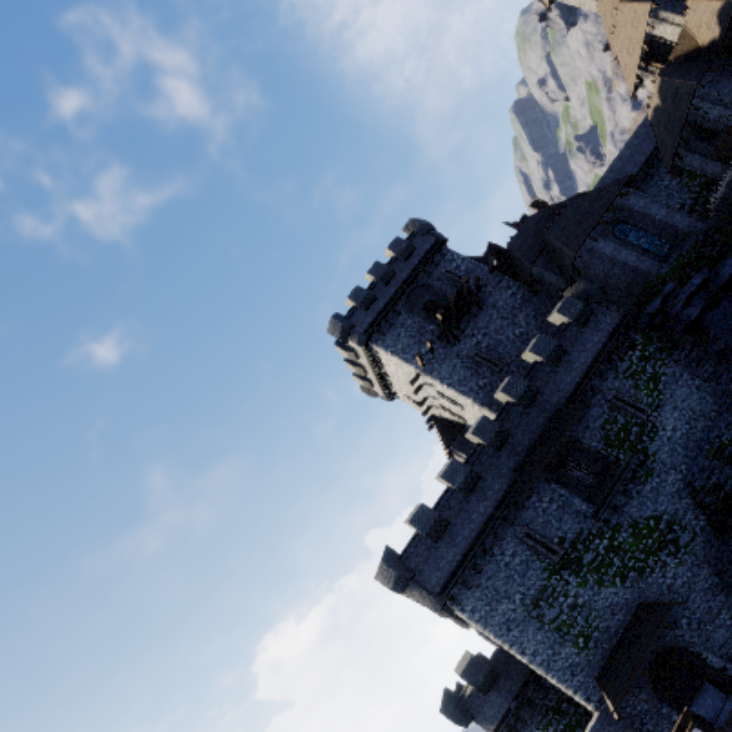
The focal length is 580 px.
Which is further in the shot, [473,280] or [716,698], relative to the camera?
[473,280]

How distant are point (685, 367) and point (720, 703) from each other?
57.2 feet

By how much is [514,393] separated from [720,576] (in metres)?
13.9

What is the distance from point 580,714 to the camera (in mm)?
28414

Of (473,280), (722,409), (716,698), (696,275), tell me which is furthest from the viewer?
(473,280)

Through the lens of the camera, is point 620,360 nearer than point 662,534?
No

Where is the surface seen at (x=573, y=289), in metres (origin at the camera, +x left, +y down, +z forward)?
(-12.69, -4.47, 34.58)

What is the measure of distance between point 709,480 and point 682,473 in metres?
1.34

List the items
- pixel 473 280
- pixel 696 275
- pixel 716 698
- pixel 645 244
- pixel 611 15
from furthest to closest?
1. pixel 611 15
2. pixel 473 280
3. pixel 645 244
4. pixel 696 275
5. pixel 716 698

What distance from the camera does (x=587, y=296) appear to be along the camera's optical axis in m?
34.1

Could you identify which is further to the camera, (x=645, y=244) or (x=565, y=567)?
(x=645, y=244)

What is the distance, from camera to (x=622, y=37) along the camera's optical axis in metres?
44.8

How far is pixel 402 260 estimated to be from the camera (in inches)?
1795

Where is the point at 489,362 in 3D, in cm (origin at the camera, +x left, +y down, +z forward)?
(-886, -10, 4007)

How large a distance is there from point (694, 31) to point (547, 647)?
1529 inches

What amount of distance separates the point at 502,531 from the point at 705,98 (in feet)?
97.3

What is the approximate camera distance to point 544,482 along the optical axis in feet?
98.6

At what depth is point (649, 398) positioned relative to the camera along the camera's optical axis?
30732 mm

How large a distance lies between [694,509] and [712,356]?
891 centimetres

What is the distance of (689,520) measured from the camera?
89.4ft

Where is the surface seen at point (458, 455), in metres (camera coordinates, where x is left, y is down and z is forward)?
(-7.58, 7.17, 44.87)

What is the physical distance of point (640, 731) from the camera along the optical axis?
23601 mm

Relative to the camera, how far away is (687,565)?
2630 cm
